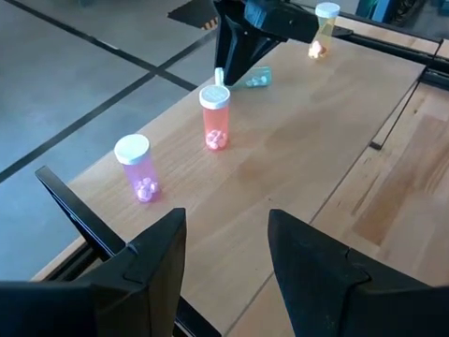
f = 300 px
Prompt: If things can only be pushed leftward in the camera's view, which of the upright red-orange bottle at pixel column 215, row 118 or the pink bottle at pixel column 137, row 168 should be pushed to widen the gap between them?
Response: The pink bottle.

Prompt: Tapping the pink bottle at pixel column 137, row 168 on its left side as the camera sees it: will that move the pink bottle at pixel column 137, row 168 away from the upright red-orange bottle at pixel column 215, row 118?
Response: No.

